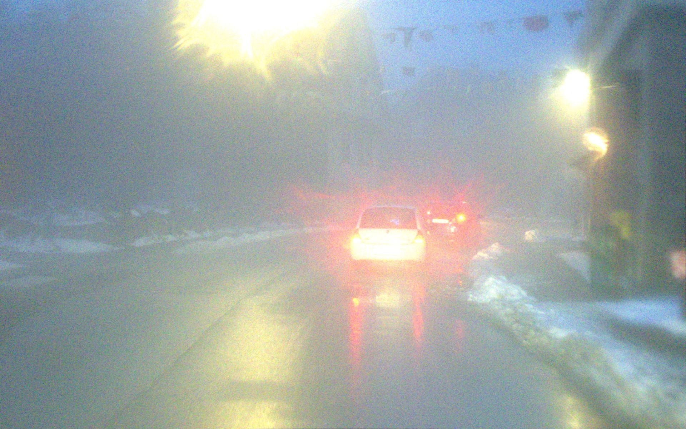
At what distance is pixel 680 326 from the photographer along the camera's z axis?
45.3ft

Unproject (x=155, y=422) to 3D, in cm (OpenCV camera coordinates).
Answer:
(-123, 139, 812)

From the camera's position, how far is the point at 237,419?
831 centimetres

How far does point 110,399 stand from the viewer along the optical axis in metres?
8.99

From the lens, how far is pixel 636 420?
8.48 m

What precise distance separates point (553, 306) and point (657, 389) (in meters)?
7.44

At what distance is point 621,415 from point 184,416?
10.1 ft

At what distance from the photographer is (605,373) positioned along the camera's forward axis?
34.1ft

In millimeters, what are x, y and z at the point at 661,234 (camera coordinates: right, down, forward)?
(5647, 421, 21567)

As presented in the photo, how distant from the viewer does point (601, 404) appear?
9186 mm

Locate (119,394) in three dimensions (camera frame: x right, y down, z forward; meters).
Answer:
(-1.66, 1.37, 9.18)

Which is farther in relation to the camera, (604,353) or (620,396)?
(604,353)

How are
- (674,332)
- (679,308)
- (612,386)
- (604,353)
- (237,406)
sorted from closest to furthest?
(237,406) → (612,386) → (604,353) → (674,332) → (679,308)

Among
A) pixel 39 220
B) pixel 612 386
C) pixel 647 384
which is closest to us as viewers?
pixel 647 384

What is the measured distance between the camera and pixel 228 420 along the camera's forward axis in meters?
8.23

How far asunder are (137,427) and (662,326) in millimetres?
7756

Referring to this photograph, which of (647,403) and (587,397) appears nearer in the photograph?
(647,403)

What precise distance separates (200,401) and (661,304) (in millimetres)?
10063

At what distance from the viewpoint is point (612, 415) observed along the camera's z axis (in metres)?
8.65

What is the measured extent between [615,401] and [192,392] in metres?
3.23

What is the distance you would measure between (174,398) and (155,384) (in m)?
0.62

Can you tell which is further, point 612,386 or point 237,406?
point 612,386

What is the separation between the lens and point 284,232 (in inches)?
85.9
